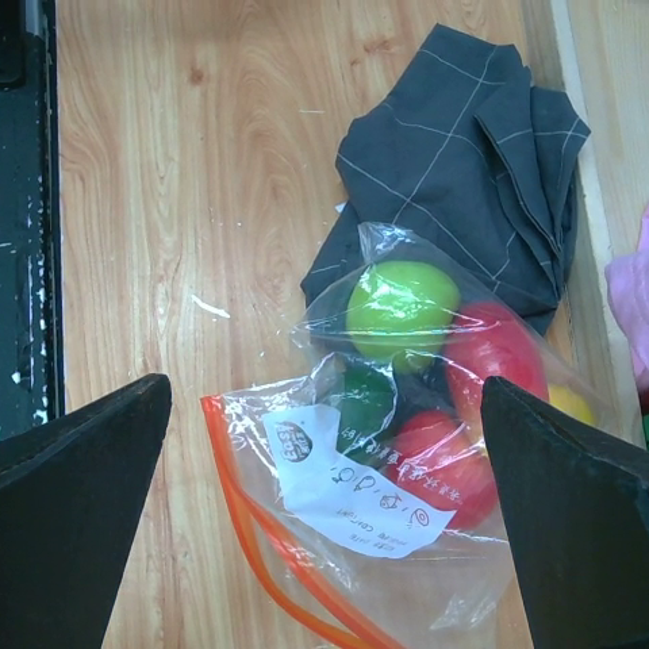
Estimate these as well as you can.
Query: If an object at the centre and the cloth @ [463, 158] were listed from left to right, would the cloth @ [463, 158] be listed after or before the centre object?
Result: After.
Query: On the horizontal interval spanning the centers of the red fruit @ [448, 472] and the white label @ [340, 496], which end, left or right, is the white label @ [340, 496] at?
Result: Left.
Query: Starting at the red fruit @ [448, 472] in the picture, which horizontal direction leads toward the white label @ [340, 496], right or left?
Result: Left.
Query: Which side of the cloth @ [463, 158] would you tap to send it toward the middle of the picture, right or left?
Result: Right.
